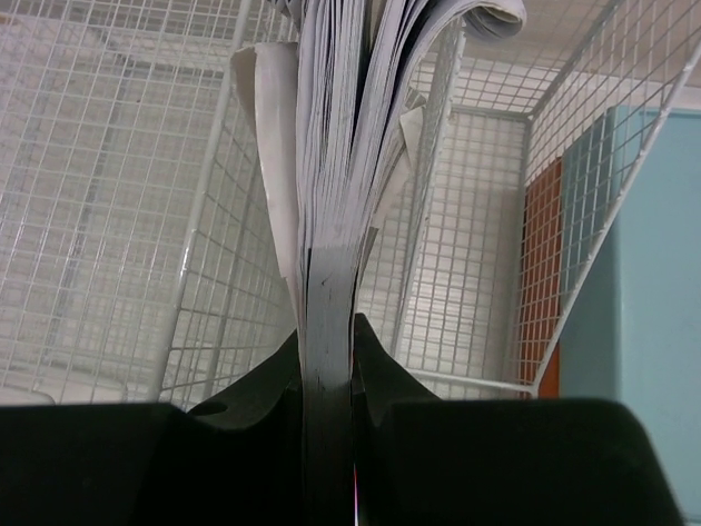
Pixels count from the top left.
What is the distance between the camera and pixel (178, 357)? About 15.0 inches
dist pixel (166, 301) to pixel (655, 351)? About 14.4 inches
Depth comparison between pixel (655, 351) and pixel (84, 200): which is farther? Pixel (84, 200)
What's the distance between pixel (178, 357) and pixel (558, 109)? About 15.1 inches
